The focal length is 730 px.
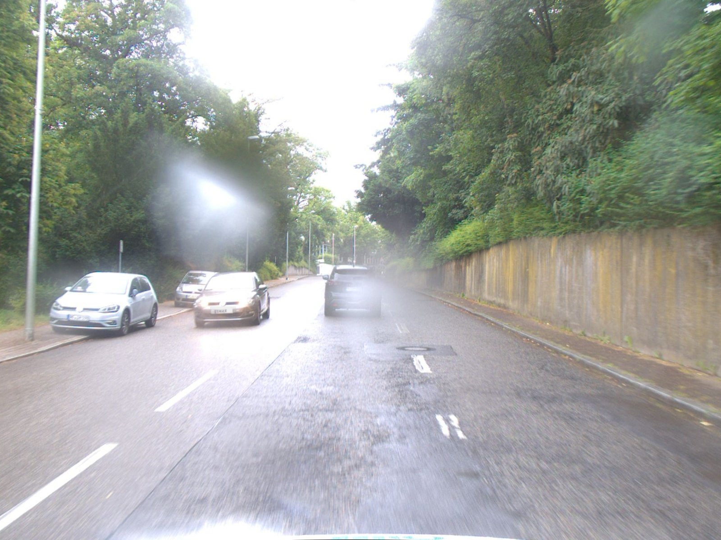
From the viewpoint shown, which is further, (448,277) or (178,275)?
(448,277)

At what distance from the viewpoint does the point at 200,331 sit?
58.4ft

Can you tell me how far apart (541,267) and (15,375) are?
14944 mm

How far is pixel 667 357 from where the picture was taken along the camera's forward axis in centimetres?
1202

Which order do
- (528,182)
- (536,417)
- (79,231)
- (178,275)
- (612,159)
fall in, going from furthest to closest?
1. (178,275)
2. (79,231)
3. (528,182)
4. (612,159)
5. (536,417)

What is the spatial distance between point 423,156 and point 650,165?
31.1 meters

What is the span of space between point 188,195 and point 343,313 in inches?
487

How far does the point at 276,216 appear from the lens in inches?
2726

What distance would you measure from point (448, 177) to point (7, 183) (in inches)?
1041

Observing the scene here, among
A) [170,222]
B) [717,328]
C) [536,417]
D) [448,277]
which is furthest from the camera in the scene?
[448,277]

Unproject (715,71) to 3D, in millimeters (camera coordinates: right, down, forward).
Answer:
(4857, -2595, 10007)

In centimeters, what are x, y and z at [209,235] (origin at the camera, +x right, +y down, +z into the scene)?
(-834, -185, 4015)

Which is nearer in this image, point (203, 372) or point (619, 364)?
point (203, 372)

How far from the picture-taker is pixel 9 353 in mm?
13888

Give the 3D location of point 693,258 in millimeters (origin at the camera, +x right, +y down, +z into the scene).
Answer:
(5173, -177, 11392)

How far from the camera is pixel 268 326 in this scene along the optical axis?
19013mm

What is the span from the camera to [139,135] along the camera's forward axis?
29.9m

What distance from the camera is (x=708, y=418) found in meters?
7.95

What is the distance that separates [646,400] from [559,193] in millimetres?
10146

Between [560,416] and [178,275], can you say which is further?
[178,275]

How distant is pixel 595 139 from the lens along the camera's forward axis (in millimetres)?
14825

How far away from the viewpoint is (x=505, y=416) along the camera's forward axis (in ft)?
25.3

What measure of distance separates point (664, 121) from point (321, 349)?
24.9 ft
